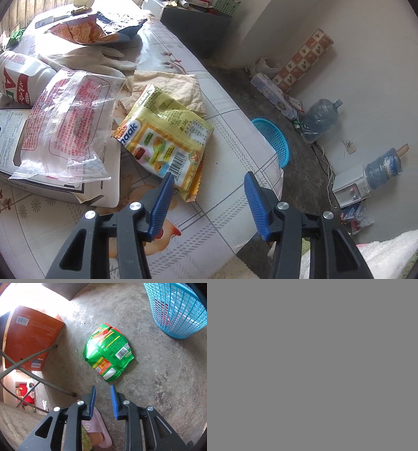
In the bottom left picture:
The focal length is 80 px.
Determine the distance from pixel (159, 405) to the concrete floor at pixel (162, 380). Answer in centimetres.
Pixel (159, 405) and the concrete floor at pixel (162, 380) are 8.7 centimetres apart.
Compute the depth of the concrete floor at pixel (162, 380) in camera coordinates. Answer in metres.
The concrete floor at pixel (162, 380) sits 0.205 metres from the camera.
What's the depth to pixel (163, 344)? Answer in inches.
The distance between the lens and pixel (163, 344) is 8.0 inches.
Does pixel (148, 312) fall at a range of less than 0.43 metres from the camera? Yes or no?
yes
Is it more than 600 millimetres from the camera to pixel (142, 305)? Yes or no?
no
